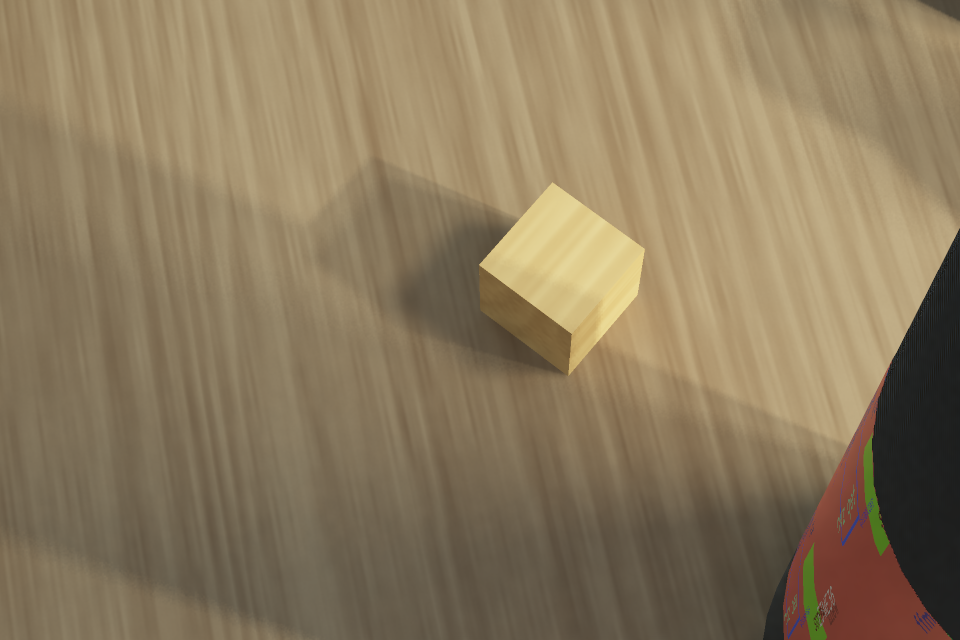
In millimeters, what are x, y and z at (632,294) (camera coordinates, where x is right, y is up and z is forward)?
(39, 7, 508)

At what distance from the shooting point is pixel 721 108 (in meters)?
0.535

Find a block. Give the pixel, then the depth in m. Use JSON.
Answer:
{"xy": [560, 278], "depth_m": 0.484}

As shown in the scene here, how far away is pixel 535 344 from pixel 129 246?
11.1 centimetres

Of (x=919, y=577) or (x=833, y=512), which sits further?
(x=833, y=512)

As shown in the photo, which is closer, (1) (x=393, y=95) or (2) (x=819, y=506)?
(2) (x=819, y=506)

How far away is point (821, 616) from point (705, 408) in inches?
4.57

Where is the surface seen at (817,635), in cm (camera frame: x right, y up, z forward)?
(6.9, -6.4, 40.0)

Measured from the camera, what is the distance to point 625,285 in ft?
1.623

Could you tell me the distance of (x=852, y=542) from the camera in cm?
35.5

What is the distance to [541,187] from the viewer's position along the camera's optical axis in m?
0.526

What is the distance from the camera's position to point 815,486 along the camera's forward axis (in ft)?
1.620

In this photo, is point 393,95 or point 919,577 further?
point 393,95

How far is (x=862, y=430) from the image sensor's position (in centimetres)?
35.2

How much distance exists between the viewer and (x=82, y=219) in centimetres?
52.4

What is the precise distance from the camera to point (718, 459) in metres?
0.497

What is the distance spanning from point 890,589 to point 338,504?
0.621 feet

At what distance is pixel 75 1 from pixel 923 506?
0.327 meters
